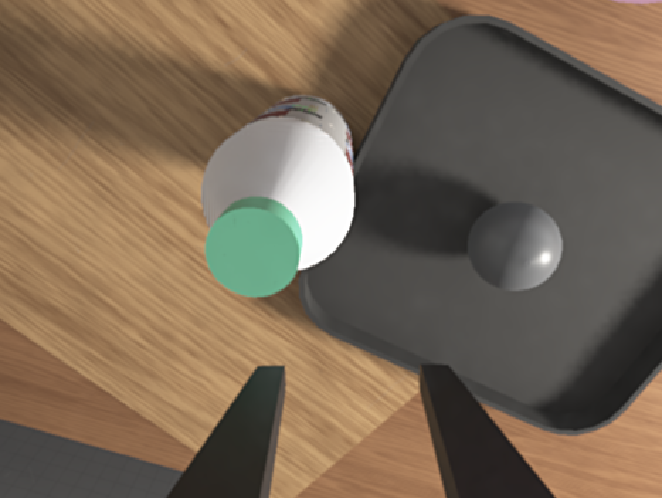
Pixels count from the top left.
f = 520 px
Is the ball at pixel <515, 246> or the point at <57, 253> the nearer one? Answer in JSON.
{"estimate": "ball at pixel <515, 246>"}
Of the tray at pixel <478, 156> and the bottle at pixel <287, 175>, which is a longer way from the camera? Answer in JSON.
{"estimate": "tray"}
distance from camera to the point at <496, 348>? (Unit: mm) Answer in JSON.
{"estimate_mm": 393}
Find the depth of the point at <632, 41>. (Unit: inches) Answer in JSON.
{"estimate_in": 13}
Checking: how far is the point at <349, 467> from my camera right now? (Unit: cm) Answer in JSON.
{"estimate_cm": 44}
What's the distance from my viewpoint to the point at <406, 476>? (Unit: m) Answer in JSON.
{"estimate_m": 0.45}
